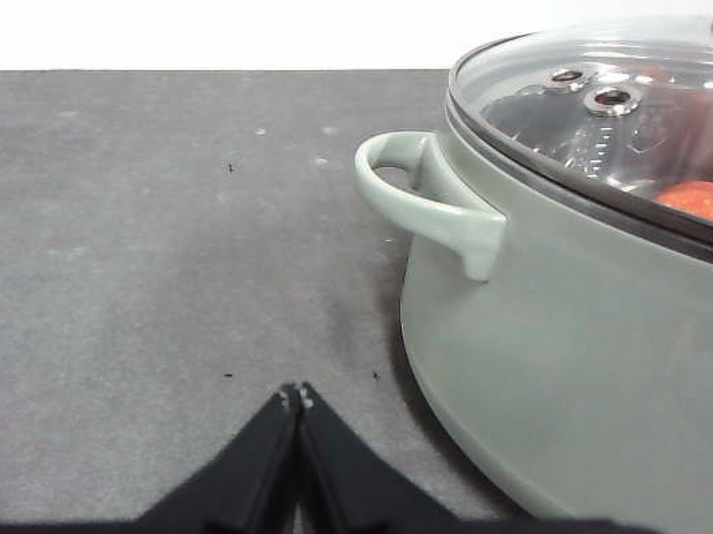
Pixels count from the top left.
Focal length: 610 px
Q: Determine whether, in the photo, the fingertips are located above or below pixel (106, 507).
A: above
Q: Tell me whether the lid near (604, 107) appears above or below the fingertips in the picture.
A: above
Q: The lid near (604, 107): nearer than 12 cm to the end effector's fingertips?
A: nope
